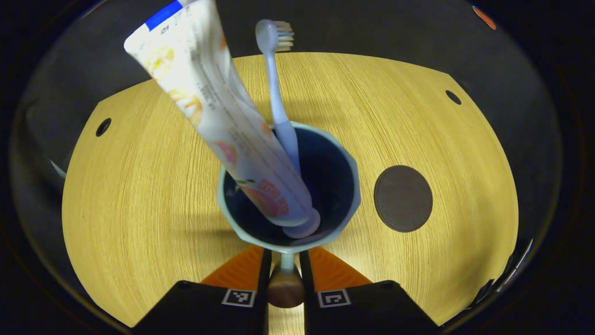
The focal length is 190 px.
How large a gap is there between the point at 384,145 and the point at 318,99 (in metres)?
0.140

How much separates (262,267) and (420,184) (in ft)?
0.854

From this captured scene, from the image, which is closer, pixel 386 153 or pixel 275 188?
pixel 275 188

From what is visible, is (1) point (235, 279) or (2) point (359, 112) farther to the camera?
(2) point (359, 112)

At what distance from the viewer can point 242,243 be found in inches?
7.63

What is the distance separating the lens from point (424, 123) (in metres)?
0.291

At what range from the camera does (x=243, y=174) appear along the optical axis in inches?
2.68

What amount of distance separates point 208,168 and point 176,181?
0.056m

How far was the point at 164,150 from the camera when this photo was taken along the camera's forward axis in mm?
238

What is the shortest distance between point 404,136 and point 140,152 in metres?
0.463

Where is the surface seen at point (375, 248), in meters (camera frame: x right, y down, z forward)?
(0.101, 0.117, 0.196)

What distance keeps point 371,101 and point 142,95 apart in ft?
1.679

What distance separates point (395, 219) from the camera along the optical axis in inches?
8.43

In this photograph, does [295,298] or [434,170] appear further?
[434,170]

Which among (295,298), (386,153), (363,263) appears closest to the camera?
(295,298)

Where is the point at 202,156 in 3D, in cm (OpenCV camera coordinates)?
(-13.7, -1.8, 23.9)

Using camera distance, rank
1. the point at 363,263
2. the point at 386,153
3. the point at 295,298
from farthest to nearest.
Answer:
the point at 386,153 > the point at 363,263 > the point at 295,298

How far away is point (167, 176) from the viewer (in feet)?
0.725

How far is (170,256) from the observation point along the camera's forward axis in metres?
0.173

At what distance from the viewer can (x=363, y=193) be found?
228mm

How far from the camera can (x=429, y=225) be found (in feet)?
0.689

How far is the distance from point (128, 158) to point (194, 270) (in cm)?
24.7

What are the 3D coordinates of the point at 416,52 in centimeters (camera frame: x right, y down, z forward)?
(29.9, -31.0, 28.6)
